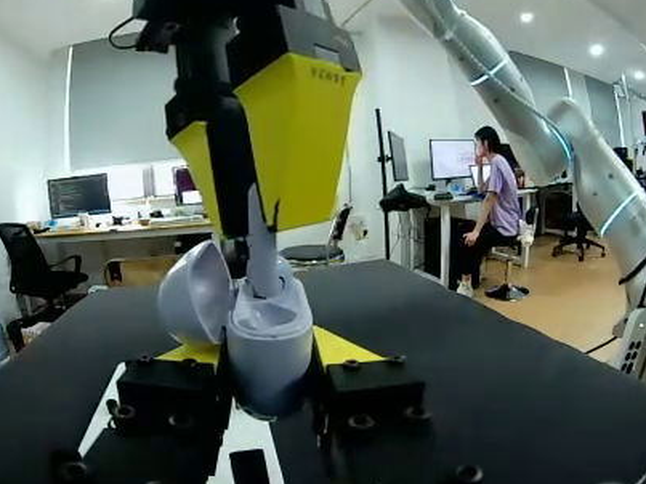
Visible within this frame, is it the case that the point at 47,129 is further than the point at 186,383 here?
Yes

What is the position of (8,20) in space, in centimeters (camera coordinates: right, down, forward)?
(-237.7, -167.3, 128.9)

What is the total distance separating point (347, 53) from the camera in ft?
0.233

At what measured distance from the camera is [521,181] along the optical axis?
273.8 centimetres

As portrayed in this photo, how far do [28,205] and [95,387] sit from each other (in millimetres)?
2827

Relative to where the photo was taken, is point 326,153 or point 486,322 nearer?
point 326,153

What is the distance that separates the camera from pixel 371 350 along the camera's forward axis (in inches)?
15.10

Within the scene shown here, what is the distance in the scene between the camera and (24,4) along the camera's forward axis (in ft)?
4.024

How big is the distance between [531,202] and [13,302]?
4.559 metres

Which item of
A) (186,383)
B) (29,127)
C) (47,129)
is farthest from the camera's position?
(47,129)

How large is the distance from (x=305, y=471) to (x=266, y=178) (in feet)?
0.735

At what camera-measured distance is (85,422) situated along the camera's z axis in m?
0.222

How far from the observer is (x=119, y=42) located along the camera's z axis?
2252mm

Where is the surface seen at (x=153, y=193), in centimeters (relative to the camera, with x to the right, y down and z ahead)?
(-143.4, -39.7, 258.5)

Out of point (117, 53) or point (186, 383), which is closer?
point (186, 383)

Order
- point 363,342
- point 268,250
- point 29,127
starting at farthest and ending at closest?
point 29,127
point 363,342
point 268,250

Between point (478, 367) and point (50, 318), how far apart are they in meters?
2.312

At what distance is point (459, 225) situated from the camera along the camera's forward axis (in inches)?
94.63

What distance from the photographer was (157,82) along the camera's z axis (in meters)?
2.432

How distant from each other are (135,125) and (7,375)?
9.128 ft

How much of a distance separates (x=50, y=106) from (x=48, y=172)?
64.3 centimetres

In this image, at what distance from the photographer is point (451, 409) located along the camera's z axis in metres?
0.259

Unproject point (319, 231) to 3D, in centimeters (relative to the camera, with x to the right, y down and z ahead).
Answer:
(-2.8, -9.1, 297.2)
